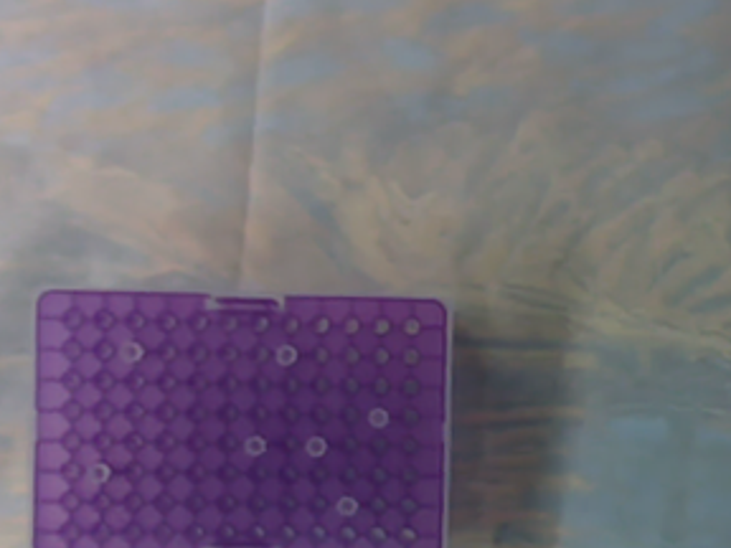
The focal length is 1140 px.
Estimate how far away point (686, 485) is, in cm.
38.6
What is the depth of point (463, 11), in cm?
38.0
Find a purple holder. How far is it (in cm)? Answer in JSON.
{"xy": [244, 412], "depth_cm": 33.8}
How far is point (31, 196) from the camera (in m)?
0.378
